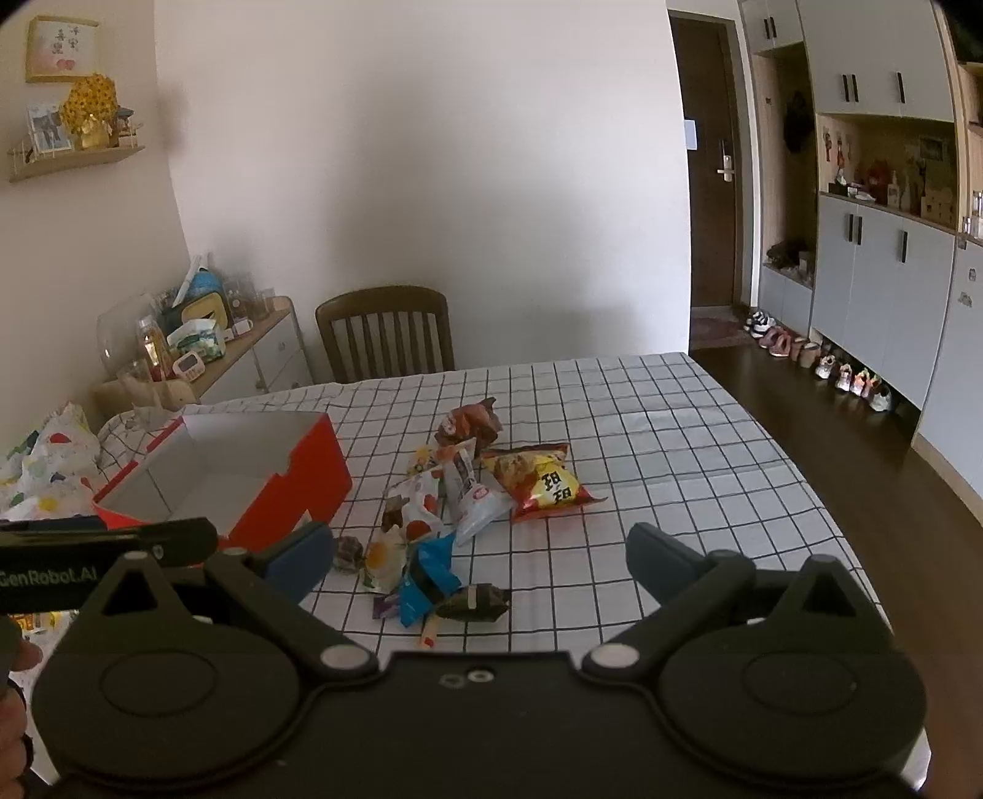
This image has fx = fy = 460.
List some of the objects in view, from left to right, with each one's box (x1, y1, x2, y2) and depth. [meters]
1. red cardboard box: [95, 412, 353, 551], 0.581 m
2. glass bottle: [138, 315, 173, 382], 0.814 m
3. wooden chair: [315, 286, 455, 383], 1.351 m
4. blue snack bag: [400, 535, 461, 627], 0.358 m
5. white plastic snack bag: [436, 438, 511, 547], 0.449 m
6. yellow red snack bag: [482, 443, 603, 522], 0.430 m
7. shoe: [769, 331, 793, 358], 2.225 m
8. shoe: [798, 342, 820, 369], 2.029 m
9. shoe: [836, 363, 853, 392], 1.801 m

